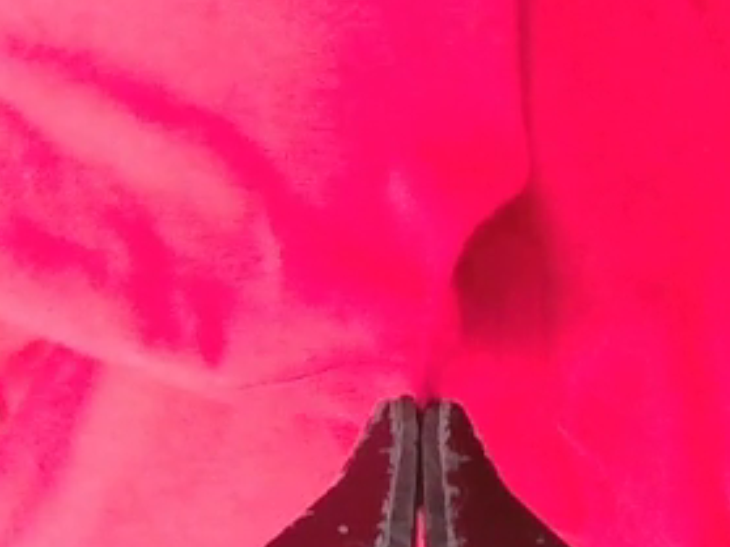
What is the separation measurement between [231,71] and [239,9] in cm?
1.2

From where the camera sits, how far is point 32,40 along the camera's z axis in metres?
0.21

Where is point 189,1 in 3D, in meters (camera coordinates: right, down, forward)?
(-0.035, -0.053, 0.199)

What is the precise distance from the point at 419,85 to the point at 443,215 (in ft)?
0.08

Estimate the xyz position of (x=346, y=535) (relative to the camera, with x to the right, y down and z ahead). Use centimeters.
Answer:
(-0.2, 2.5, 9.4)

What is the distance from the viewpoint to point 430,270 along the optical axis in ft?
0.63

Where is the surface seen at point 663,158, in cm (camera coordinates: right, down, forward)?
(5.2, -2.0, 17.4)

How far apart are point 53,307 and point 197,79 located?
0.06 meters

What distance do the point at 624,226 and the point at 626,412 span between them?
0.117 feet

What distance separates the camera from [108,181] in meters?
0.21

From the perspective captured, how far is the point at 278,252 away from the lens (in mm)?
202

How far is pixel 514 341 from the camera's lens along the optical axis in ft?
0.63

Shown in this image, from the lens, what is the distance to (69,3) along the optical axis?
0.21 m

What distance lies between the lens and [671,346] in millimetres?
182

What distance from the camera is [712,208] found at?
173 millimetres

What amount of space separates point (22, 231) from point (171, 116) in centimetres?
4.0

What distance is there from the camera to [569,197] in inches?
7.14

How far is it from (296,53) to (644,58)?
0.07m
